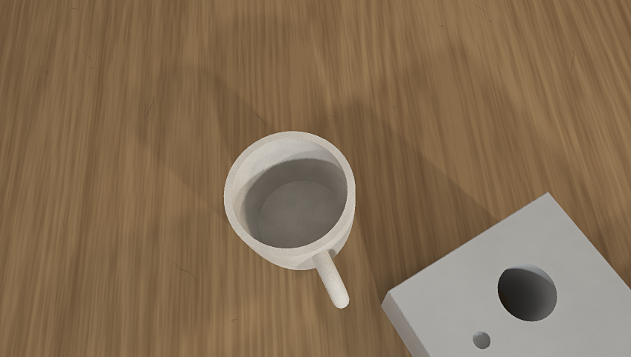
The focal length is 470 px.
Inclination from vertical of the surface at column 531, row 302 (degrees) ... 0
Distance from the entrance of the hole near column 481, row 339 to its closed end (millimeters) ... 3
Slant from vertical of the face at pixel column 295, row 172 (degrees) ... 6
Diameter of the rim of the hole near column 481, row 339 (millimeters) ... 8
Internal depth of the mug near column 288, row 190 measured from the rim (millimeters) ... 63
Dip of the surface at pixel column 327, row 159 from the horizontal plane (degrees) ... 89
